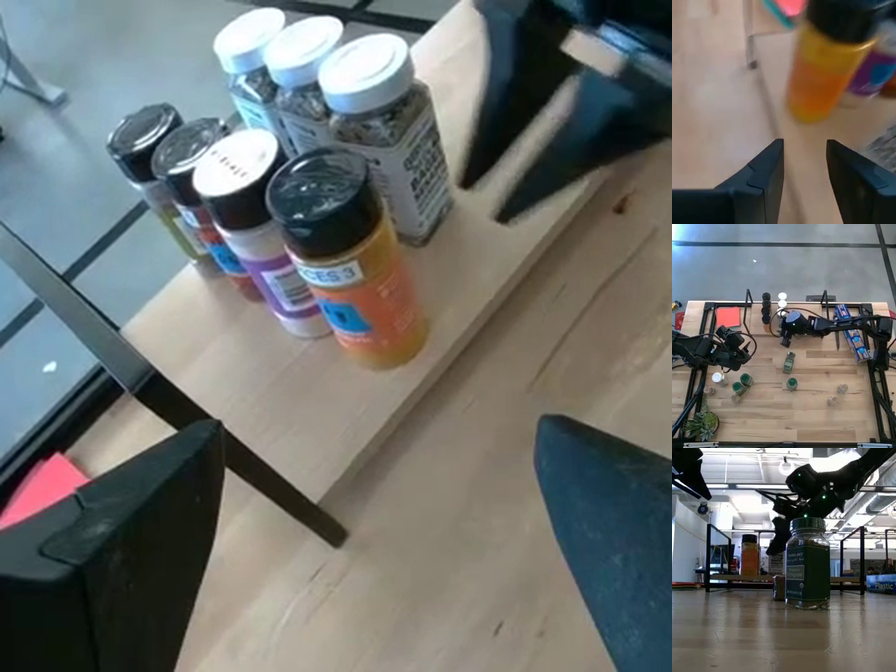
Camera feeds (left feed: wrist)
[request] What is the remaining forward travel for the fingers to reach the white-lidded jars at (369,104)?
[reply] 20.8cm.
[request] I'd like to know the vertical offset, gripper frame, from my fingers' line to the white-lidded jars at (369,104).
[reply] Should be 6.3cm up.
